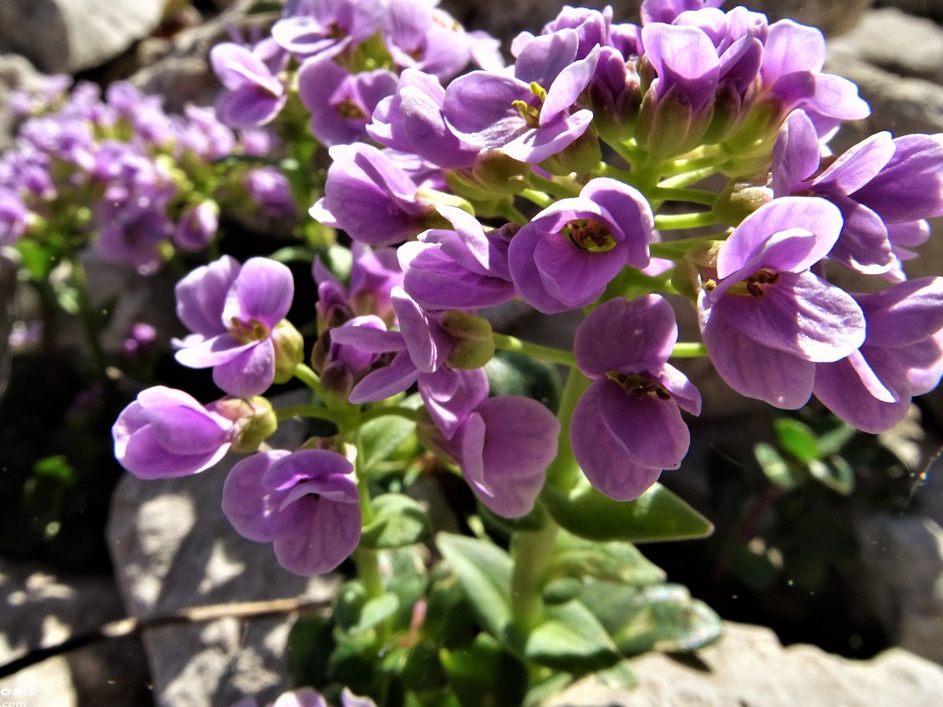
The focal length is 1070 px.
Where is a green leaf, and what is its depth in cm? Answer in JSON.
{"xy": [626, 516], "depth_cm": 6.5}
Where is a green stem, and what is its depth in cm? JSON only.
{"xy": [565, 455], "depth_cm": 6.7}
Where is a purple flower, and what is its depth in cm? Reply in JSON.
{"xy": [777, 303], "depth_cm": 5.1}
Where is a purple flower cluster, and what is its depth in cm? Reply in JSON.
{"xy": [129, 175], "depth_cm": 10.8}
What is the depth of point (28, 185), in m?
0.111
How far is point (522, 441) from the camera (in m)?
0.058
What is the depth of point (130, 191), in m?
0.110
